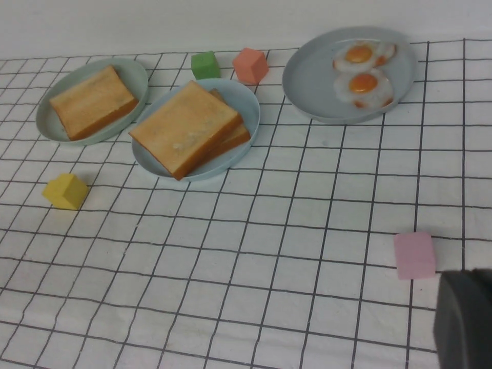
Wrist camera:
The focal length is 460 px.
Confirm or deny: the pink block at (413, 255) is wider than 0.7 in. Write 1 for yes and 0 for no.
1
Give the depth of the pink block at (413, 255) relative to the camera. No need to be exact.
44 cm or so.
